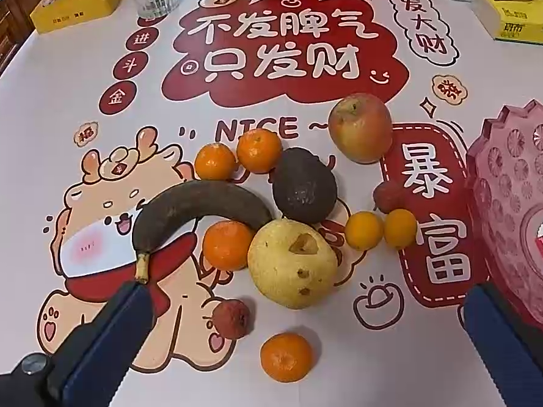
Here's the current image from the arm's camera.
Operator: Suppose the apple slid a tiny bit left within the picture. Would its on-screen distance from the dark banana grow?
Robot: No
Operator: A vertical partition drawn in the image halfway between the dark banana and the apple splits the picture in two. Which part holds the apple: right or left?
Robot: Right
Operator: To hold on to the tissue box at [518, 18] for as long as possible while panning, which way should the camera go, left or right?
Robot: Right
